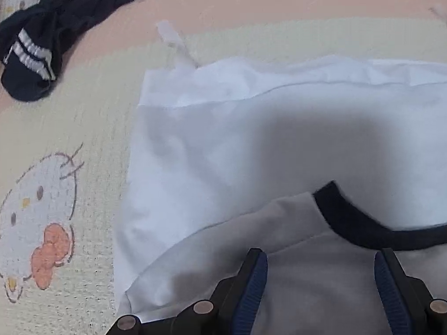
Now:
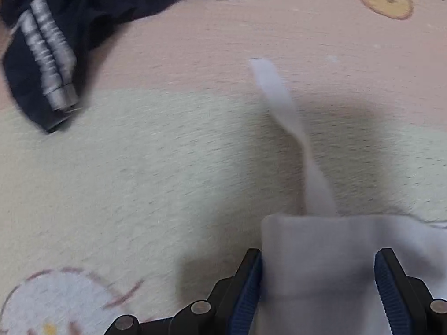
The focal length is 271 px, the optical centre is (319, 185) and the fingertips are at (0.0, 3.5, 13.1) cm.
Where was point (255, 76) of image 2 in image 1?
[158, 30]
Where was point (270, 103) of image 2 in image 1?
[166, 40]
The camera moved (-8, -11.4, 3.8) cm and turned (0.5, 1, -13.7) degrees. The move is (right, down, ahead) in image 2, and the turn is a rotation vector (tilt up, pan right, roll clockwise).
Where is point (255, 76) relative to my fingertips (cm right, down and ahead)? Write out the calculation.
Same point in image 1: (158, 30)
Lens distortion: too large to triangulate
Depth ≈ 16.1 cm
Right of the camera ≈ -4.1 cm
Down from the camera ≈ -7.0 cm
From the fingertips = (right, down, depth) - fingertips = (-4.1, -7.0, 16.1) - (0.0, 3.5, 13.1) = (-4.1, -10.5, 3.0) cm
Between the fingers? no
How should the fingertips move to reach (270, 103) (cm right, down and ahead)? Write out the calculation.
Same point in image 1: (166, 40)
Lens distortion: too large to triangulate
Depth ≈ 15.6 cm
Right of the camera ≈ -2.9 cm
Down from the camera ≈ -4.9 cm
From the fingertips = (right, down, depth) - fingertips = (-2.9, -4.9, 15.6) - (0.0, 3.5, 13.1) = (-2.9, -8.4, 2.5) cm
Between the fingers? no
